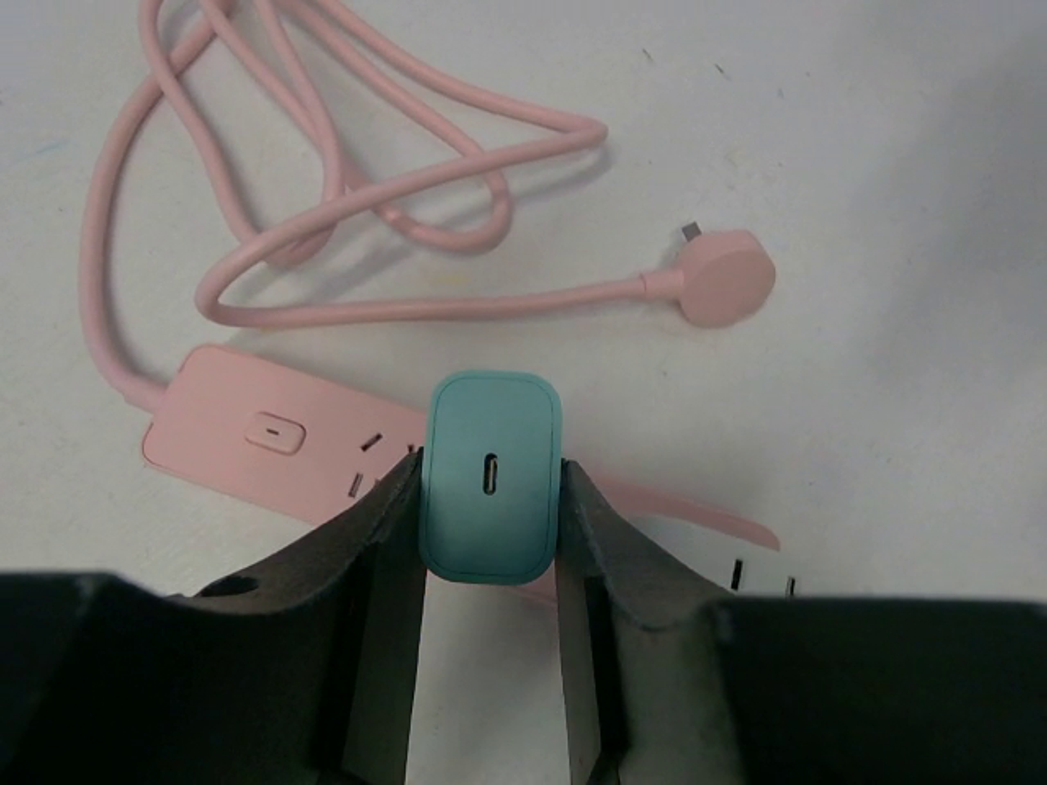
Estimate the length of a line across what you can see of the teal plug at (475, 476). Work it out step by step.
Actual span ≈ 2.7 cm
Edges: (422, 475), (558, 479)
Span in the image = √((558 - 422)² + (479 - 475)²) = 136 px
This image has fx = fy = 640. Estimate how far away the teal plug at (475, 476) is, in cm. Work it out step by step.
Depth = focal length × actual span / span in the image = 640 × 2.7 / 136 = 12.7 cm
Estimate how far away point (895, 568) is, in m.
0.23
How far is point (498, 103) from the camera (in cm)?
27.8
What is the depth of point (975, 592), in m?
0.23
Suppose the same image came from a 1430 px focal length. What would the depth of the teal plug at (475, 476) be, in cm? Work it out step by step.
Depth = focal length × actual span / span in the image = 1430 × 2.7 / 136 = 28.4 cm
